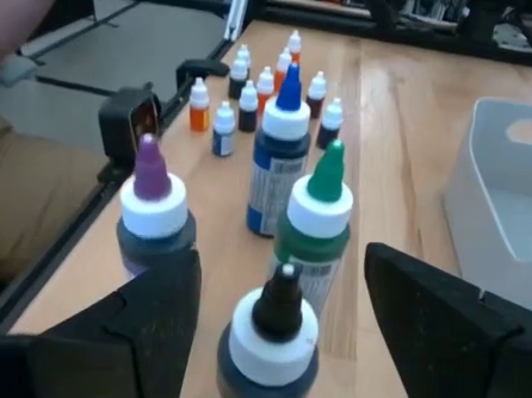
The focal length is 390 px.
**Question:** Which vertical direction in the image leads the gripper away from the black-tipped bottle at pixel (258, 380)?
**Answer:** Up

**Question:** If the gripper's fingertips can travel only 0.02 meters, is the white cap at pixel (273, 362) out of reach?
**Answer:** Yes

